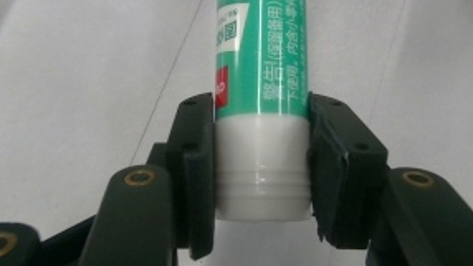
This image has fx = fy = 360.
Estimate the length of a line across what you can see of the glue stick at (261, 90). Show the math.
Physical size ≈ 2.2 cm
Opposite edges: (216, 91), (307, 89)
Size in the image = √((307 - 216)² + (91 - 89)²) = 91 px
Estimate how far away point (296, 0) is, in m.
0.09
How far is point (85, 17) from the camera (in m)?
0.17
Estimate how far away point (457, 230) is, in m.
0.06
